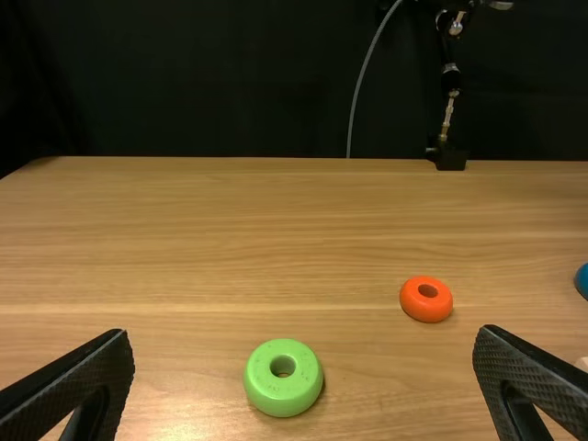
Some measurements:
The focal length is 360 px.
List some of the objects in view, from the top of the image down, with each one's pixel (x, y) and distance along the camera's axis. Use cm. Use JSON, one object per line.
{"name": "orange ring", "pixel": [424, 299], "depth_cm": 29.4}
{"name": "green ring", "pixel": [283, 378], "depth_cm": 22.7}

